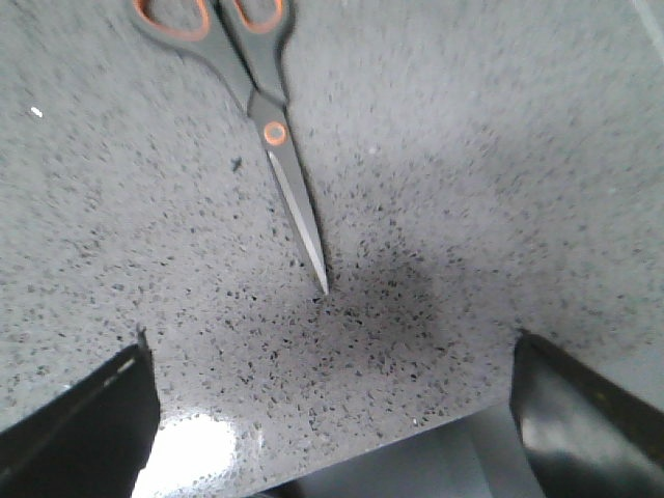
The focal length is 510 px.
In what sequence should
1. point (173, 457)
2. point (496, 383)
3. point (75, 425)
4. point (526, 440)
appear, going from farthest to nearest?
point (496, 383), point (173, 457), point (526, 440), point (75, 425)

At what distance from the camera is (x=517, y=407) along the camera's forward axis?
0.371ft

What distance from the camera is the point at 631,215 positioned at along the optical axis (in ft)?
0.87

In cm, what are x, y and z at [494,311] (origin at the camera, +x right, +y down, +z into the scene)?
(7.7, 3.6, 24.8)

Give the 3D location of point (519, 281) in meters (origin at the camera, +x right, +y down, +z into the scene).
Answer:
(0.091, 0.022, 0.253)

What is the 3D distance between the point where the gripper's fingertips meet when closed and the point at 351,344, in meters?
0.12

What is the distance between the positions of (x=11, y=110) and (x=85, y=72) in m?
0.04

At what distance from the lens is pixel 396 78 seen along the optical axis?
0.883 ft

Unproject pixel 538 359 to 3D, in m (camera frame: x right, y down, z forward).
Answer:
(0.040, 0.024, 0.100)

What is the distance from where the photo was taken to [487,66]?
0.28 metres

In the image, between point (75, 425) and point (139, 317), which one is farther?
point (139, 317)

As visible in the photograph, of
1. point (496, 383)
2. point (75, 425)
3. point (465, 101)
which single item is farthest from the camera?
point (465, 101)

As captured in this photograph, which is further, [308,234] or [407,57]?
[407,57]

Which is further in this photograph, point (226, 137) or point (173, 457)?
point (226, 137)

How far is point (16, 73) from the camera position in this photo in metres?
0.25

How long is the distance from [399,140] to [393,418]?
0.446ft

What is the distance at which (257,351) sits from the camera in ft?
0.77

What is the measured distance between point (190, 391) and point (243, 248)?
6.8 cm

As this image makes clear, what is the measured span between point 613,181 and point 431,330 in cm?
12.8

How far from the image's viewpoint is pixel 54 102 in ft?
0.81

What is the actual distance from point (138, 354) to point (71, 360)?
138mm

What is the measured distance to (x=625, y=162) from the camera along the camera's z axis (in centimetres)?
27.3

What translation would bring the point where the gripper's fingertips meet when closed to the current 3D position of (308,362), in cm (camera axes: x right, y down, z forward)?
(-1.3, 2.6, 11.8)

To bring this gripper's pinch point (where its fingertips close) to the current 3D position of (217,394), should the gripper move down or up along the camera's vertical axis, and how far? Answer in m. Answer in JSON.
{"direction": "down", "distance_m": 0.038}

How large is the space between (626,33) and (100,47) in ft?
0.94

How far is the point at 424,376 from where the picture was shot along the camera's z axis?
239mm

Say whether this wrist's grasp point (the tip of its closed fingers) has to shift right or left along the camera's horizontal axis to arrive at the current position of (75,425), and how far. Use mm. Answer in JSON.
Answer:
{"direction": "left", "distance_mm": 44}
